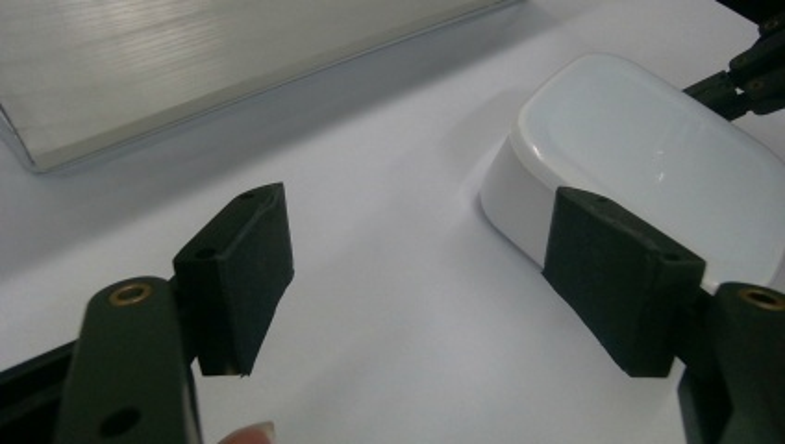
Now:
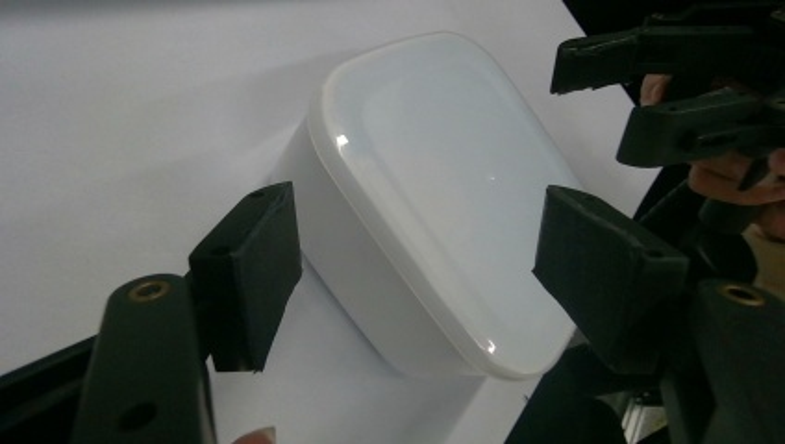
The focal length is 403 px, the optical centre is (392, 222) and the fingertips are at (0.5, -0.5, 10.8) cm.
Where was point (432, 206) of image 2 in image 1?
[616, 185]
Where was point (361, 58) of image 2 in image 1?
[537, 89]
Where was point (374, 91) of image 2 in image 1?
[552, 109]
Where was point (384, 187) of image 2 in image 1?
[576, 176]
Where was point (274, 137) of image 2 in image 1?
[479, 164]
